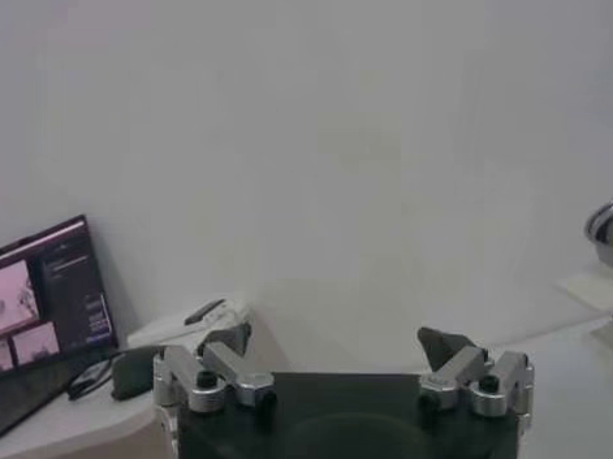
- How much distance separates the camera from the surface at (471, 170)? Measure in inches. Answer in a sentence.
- The camera depth at the surface at (471, 170) is 25.3 inches.
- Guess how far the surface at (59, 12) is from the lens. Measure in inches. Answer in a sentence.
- From where the picture was taken, the surface at (59, 12) is about 29.0 inches away.
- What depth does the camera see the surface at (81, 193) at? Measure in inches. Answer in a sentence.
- In this image, the depth of the surface at (81, 193) is roughly 30.8 inches.
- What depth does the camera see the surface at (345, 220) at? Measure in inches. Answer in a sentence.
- From where the picture was taken, the surface at (345, 220) is about 27.3 inches away.
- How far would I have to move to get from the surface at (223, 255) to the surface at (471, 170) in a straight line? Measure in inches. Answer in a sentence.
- The surface at (223, 255) and the surface at (471, 170) sit about 17.0 inches from each other.
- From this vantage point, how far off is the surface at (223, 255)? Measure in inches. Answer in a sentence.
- The surface at (223, 255) sits 29.4 inches from the camera.
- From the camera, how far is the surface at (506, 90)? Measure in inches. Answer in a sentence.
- The surface at (506, 90) lies at roughly 24.1 inches from the camera.
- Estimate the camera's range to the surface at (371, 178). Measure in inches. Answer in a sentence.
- The camera is separated from the surface at (371, 178) by 26.5 inches.
